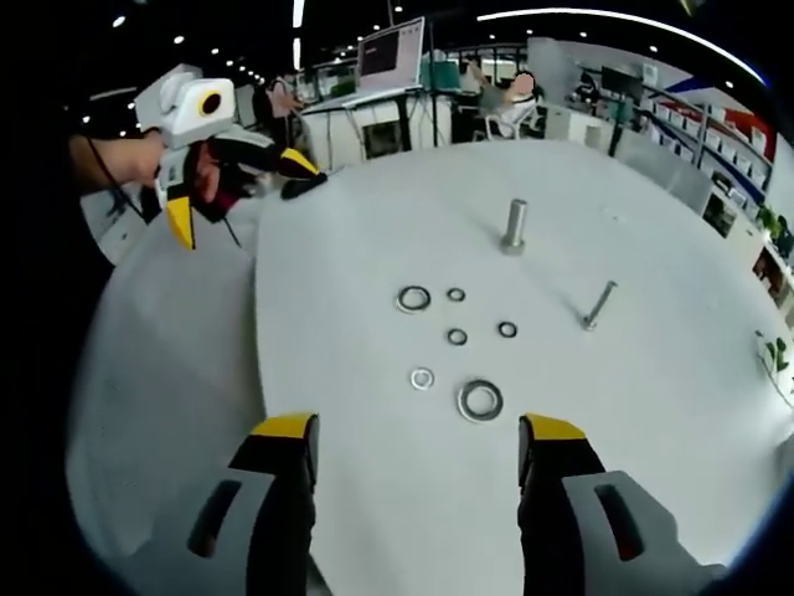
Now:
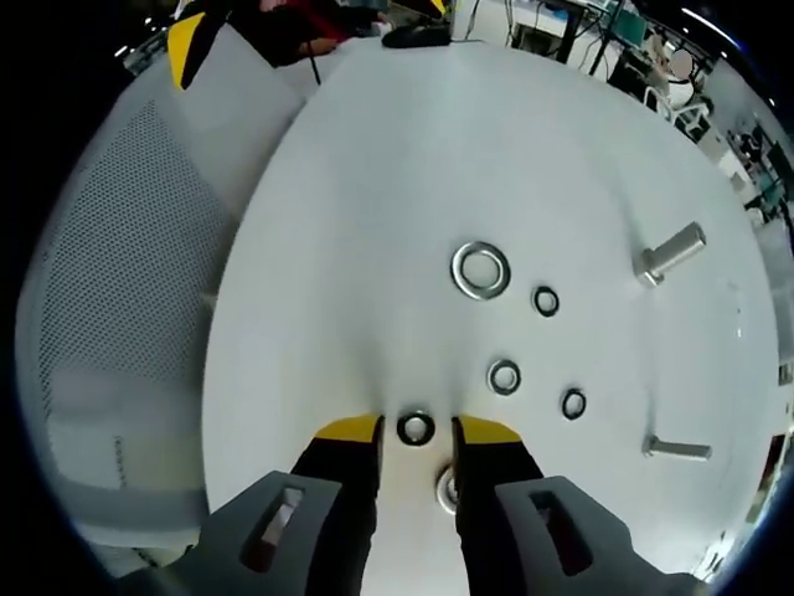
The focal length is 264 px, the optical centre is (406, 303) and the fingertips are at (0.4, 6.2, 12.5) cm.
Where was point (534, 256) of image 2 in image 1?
[438, 275]
